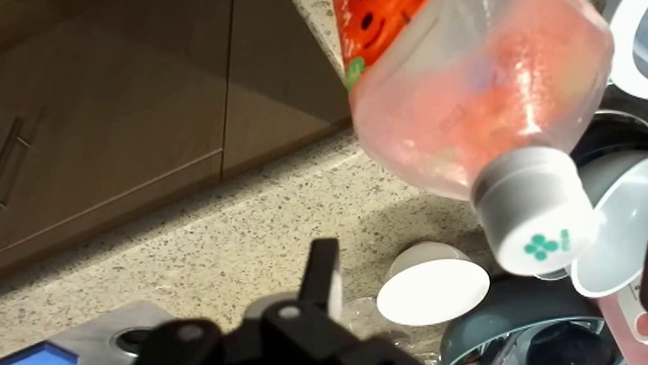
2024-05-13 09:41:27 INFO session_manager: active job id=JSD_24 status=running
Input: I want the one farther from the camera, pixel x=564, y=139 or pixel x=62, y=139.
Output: Pixel x=62, y=139 is further away.
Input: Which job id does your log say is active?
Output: The active job id is JSD_24.
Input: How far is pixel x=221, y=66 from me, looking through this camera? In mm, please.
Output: 794 mm from the camera.
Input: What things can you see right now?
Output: White-capped container, bowls, speckled counter, brown cabinets, black gripper
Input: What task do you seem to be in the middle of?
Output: I seem to be tidying or picking up items on a cluttered kitchen counter.
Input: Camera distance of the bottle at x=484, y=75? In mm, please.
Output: The bottle at x=484, y=75 sits about 164 mm away.
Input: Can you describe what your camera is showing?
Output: A speckled countertop holds bowls and other kitchen items, with a clear, white-capped container with red on it close to the camera and brown cabinets beyond.
